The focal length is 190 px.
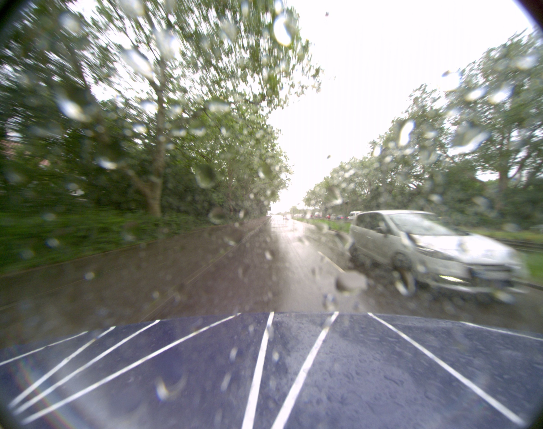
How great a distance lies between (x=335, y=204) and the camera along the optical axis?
74.1m

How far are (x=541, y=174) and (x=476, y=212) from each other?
7.77 meters

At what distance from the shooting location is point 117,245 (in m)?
7.34

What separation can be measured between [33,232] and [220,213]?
1890 centimetres

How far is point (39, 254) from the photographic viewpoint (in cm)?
531

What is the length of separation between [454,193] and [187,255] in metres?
37.4

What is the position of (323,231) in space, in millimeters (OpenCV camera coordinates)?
(4367, 1326, 16452)

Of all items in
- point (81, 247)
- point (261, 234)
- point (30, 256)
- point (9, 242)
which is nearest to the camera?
point (9, 242)

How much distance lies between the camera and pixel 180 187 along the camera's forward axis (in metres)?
15.8

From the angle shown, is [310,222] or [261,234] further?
[310,222]

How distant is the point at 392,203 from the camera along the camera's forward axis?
39245mm

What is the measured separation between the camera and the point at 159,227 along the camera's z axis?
10510 mm

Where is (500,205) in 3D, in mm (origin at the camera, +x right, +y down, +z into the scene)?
(27895, -1339, 23356)

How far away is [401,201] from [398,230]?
132 ft

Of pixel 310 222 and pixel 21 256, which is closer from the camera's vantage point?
pixel 21 256

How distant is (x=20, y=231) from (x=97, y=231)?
207 cm

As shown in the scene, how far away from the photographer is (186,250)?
834 centimetres

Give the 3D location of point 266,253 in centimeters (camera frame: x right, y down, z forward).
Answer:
(-24, 159, 821)

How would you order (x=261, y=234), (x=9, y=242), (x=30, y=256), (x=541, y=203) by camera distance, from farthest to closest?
(x=541, y=203) > (x=261, y=234) > (x=30, y=256) > (x=9, y=242)

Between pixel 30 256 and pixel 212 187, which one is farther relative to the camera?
pixel 212 187

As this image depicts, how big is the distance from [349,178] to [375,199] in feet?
30.2

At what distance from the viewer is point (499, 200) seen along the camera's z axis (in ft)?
76.3

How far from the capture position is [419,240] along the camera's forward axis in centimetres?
430
